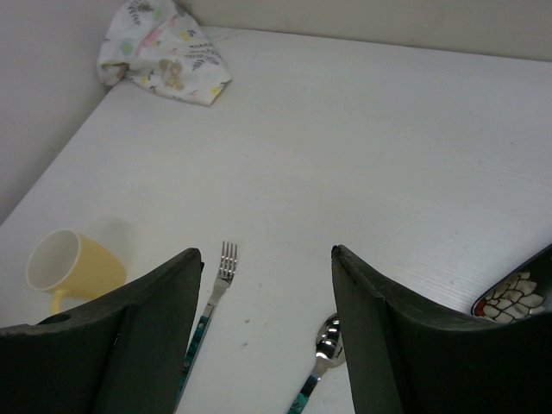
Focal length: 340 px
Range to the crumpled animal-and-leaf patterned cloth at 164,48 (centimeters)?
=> 66.0cm
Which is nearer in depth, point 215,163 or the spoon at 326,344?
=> The spoon at 326,344
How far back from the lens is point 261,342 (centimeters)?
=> 40.1cm
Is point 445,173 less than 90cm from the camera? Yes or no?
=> Yes
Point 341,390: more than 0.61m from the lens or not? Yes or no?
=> No
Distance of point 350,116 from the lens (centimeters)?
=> 51.0cm
